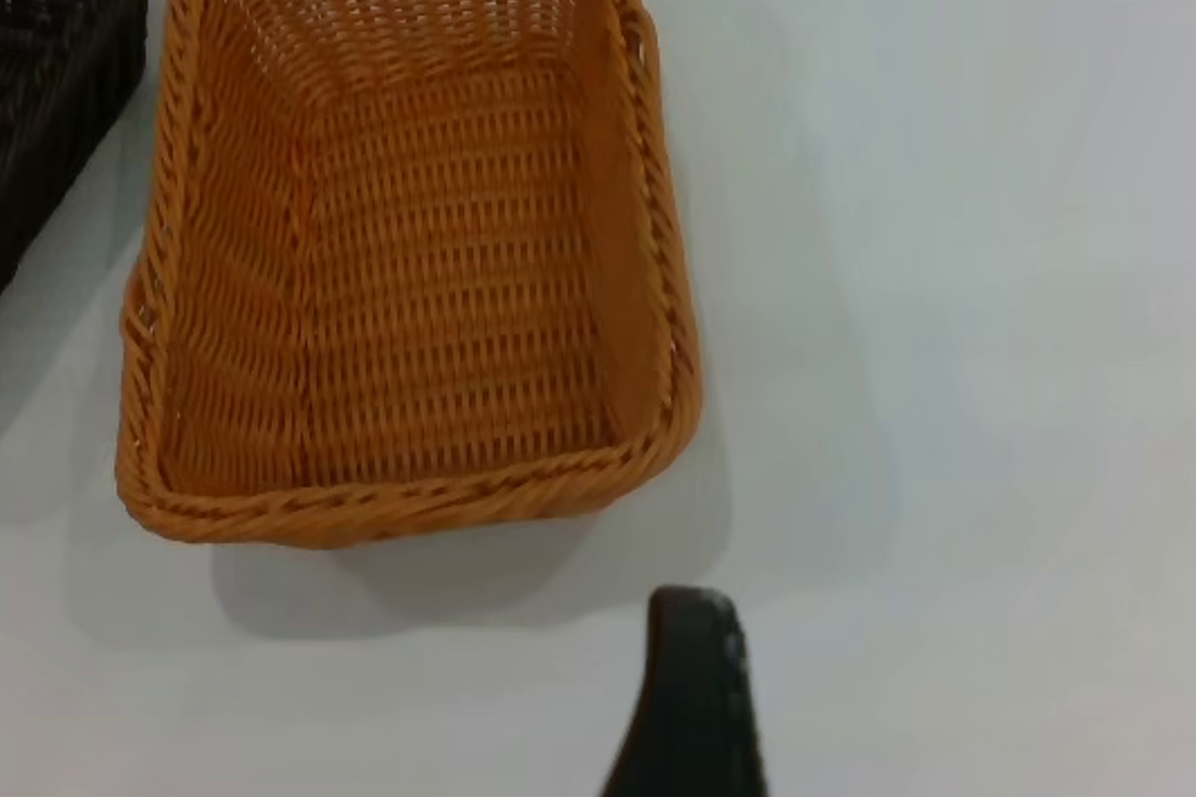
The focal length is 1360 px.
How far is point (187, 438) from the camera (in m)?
0.480
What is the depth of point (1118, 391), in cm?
50.1
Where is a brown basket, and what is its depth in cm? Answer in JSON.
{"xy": [409, 212], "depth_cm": 58.8}
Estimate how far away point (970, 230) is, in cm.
54.6
